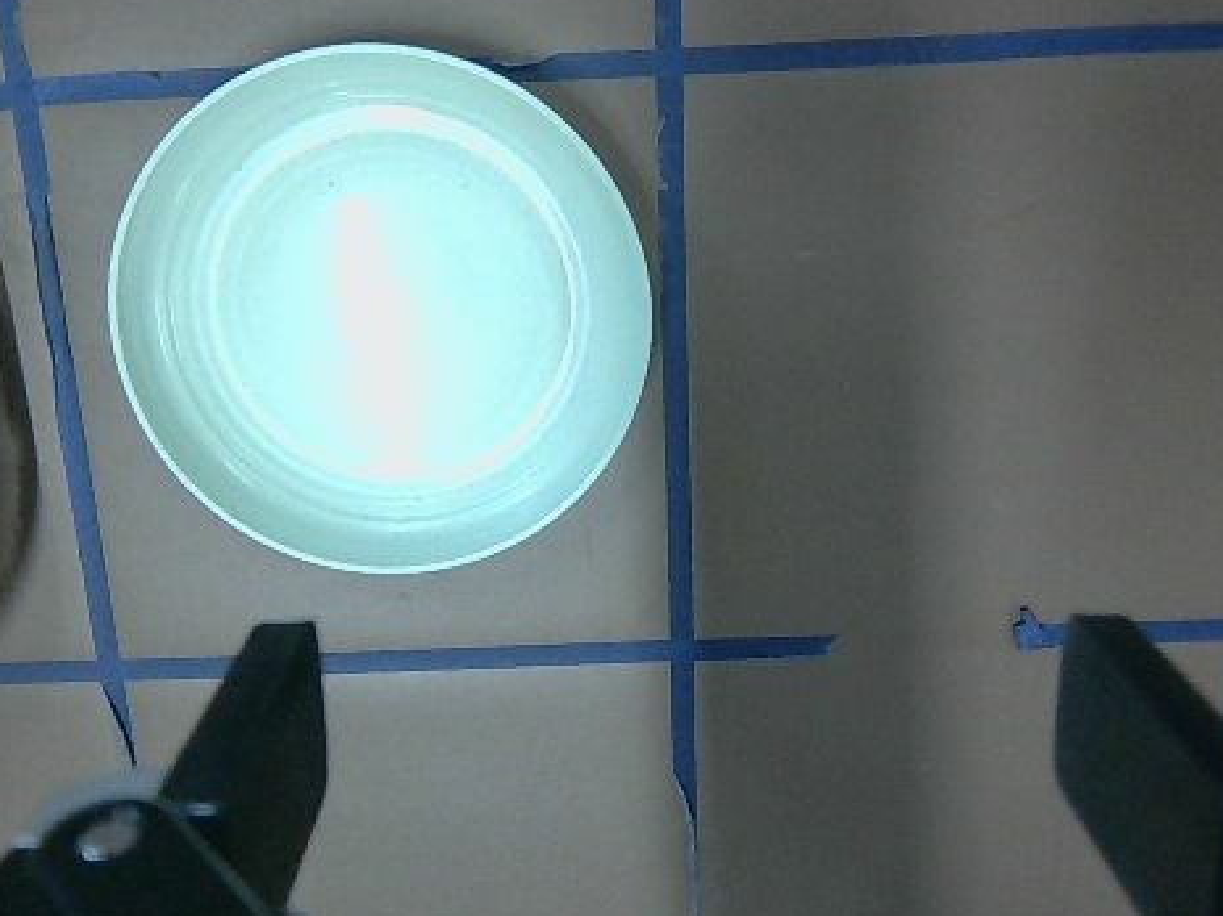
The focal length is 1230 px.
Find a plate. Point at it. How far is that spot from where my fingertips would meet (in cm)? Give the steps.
Where the fingertips would meet: at (687, 654), depth ≈ 15.9 cm
Plate: at (382, 314), depth ≈ 46.6 cm
Ahead = object depth − fingertip depth = 46.6 − 15.9 = 30.7 cm
Right of the fingertips ≈ -9.3 cm
Down from the fingertips ≈ -5.4 cm
Total distance = √(ahead² + right² + down²) = √(30.7² + (-9.3)² + (-5.4)²) = 32.5 cm
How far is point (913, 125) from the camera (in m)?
0.453
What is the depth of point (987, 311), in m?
0.472
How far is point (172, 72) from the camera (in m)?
0.449
